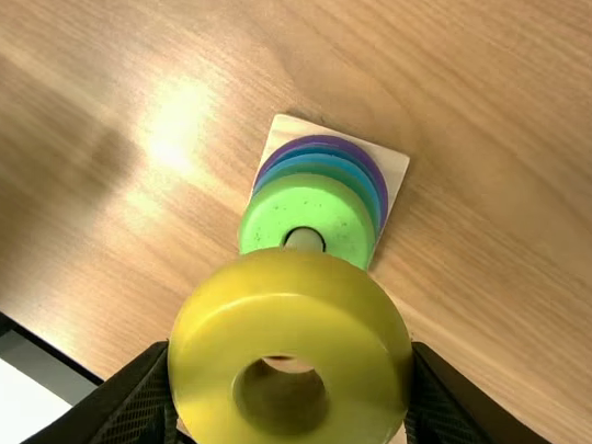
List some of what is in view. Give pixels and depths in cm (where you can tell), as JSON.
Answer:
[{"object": "purple ring", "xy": [325, 143]}, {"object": "light green ring", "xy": [276, 209]}, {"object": "yellow ring", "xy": [288, 323]}, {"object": "pale peg", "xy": [305, 239], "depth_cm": 17.8}]

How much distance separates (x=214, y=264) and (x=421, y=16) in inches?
8.07

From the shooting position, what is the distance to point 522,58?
24.5 cm

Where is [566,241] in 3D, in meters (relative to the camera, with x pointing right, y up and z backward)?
(0.171, -0.012, -0.269)

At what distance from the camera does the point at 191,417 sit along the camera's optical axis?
0.09 meters

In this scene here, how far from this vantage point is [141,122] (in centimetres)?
27.7

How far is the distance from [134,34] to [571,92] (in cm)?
26.8

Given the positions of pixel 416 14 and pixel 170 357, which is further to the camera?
pixel 416 14

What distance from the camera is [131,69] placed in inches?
10.58

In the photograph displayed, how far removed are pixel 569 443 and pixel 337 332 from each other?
321mm

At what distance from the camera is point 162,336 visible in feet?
1.03

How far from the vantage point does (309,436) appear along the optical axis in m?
0.09

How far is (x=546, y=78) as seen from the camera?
24.6 centimetres

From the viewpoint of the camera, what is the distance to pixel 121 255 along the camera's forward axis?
30.2 cm

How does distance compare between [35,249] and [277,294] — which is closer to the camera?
[277,294]

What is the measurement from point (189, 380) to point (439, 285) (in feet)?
0.76

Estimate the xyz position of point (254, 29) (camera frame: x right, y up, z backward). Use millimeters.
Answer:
(-25, 118, -255)

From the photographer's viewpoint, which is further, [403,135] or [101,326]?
[101,326]
